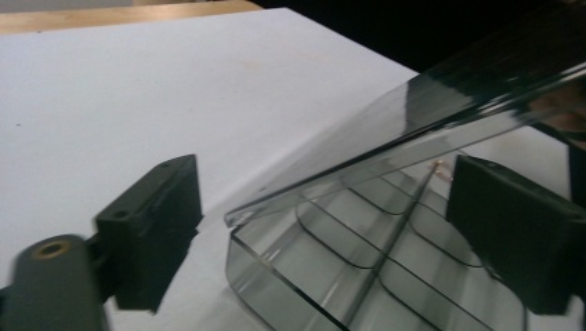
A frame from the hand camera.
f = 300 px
The distance between the lens and pixel (65,133) is 21 cm.
In this photo, of pixel (118,240) and pixel (266,284), the more distant one is pixel (266,284).
The real-world distance between pixel (195,72) and pixel (65,133) is approximately 14 cm.
The range from the camera to pixel (263,184) is 22 cm.
Pixel (130,246) lies at roughly 6 cm from the camera.
